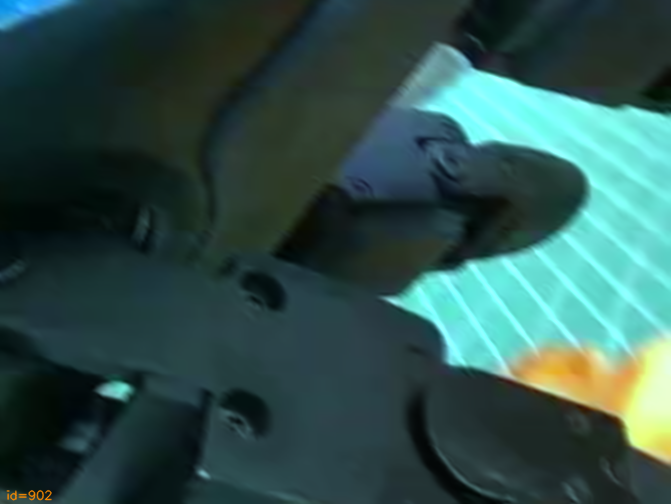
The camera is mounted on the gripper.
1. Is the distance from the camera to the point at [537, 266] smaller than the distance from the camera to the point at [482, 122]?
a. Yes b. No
a. Yes
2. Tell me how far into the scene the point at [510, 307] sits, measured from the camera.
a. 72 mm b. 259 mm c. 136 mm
b. 259 mm
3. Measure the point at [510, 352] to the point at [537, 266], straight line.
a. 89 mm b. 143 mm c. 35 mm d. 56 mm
c. 35 mm
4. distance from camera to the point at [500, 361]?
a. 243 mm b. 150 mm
a. 243 mm
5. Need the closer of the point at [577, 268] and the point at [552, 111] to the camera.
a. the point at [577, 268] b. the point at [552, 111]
a. the point at [577, 268]
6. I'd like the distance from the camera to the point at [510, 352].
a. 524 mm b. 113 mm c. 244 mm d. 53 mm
c. 244 mm
